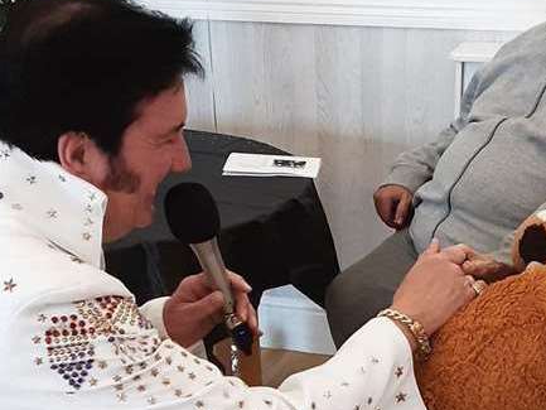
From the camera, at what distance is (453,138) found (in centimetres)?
209

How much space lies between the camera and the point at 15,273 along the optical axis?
2.88ft

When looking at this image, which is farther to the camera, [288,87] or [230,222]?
[288,87]

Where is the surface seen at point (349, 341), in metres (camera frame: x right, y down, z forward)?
(0.09, 0.17, 1.02)

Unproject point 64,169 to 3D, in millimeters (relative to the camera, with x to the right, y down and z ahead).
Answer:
(-231, -39, 959)

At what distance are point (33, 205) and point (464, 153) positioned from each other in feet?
3.90

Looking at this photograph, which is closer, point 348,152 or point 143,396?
point 143,396

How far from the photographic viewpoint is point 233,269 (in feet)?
5.60

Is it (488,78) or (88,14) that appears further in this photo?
(488,78)

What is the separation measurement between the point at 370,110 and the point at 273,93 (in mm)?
319

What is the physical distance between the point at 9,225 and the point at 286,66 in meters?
1.75

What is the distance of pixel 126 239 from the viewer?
1.61 metres

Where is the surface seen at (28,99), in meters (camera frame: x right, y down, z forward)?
(-0.26, -0.11, 0.93)

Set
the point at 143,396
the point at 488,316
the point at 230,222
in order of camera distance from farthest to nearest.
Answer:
1. the point at 230,222
2. the point at 488,316
3. the point at 143,396

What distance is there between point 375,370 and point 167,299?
18.8 inches

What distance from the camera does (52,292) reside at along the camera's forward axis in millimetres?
863

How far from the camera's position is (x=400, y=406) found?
103cm

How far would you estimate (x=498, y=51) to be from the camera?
82.2 inches

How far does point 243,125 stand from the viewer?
2720 millimetres

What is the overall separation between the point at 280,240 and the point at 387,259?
0.31 m

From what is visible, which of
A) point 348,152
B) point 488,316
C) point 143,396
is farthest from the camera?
point 348,152

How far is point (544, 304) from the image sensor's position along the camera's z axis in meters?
1.02

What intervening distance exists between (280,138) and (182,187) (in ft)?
4.69
